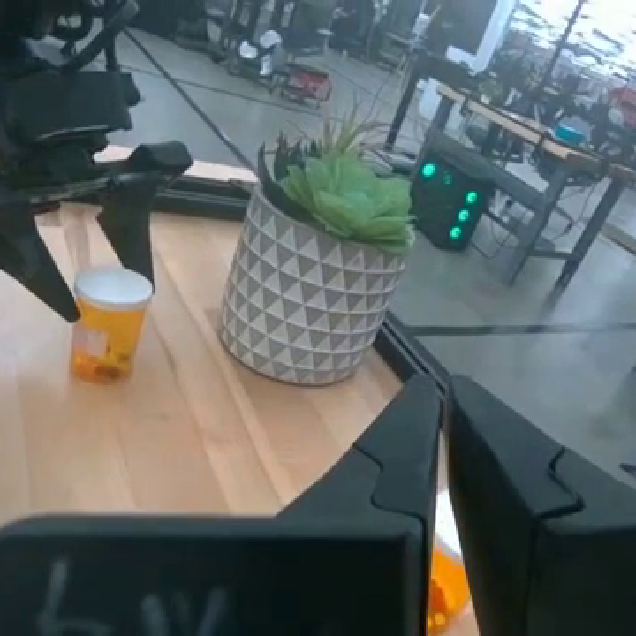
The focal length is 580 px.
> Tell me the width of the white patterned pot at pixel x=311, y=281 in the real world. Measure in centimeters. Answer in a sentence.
The white patterned pot at pixel x=311, y=281 is approximately 12.2 centimeters in width.
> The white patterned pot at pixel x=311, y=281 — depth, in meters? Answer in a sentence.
The white patterned pot at pixel x=311, y=281 sits 0.408 meters from the camera.
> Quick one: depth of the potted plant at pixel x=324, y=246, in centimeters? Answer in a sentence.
The potted plant at pixel x=324, y=246 appears at a camera distance of 39.8 centimeters.
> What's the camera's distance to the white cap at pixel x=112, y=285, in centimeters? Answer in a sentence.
From where the picture was taken, the white cap at pixel x=112, y=285 is about 36.1 centimeters away.
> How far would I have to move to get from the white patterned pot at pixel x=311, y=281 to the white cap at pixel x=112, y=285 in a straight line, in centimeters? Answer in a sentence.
The distance from the white patterned pot at pixel x=311, y=281 to the white cap at pixel x=112, y=285 is 12.9 centimeters.
